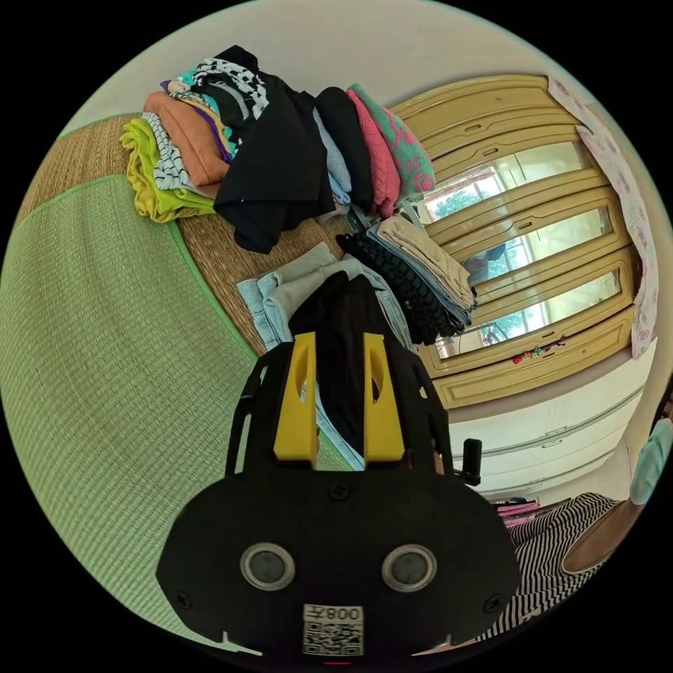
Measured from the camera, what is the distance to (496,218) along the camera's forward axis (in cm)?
83.4

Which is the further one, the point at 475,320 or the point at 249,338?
the point at 475,320

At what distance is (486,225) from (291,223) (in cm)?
127.0

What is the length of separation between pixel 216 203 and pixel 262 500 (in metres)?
0.287

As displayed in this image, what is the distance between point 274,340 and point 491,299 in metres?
1.464

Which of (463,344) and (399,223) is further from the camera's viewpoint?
(463,344)

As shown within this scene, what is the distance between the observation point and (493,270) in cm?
103.7

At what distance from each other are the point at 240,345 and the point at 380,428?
11.83 inches

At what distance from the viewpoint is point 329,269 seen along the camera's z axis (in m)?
0.421

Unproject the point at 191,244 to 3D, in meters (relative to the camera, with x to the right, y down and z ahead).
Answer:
(-0.266, -0.179, 0.270)

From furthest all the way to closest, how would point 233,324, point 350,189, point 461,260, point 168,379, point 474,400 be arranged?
point 474,400
point 461,260
point 350,189
point 233,324
point 168,379

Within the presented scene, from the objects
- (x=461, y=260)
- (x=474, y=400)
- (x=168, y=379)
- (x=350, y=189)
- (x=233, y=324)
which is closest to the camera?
(x=168, y=379)

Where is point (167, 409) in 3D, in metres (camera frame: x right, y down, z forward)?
(-0.227, 0.087, 0.193)

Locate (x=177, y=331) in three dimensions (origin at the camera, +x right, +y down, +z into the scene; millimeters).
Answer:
(-235, -18, 230)

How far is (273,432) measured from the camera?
0.068m

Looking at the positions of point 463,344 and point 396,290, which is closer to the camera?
point 396,290

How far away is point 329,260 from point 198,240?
1.006 feet

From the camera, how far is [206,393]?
243 mm

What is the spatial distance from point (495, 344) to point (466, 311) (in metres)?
1.052

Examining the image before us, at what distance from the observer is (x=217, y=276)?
0.303 m

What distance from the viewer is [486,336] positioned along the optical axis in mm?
1278

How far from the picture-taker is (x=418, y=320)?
69.3 cm

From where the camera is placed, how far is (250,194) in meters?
0.193
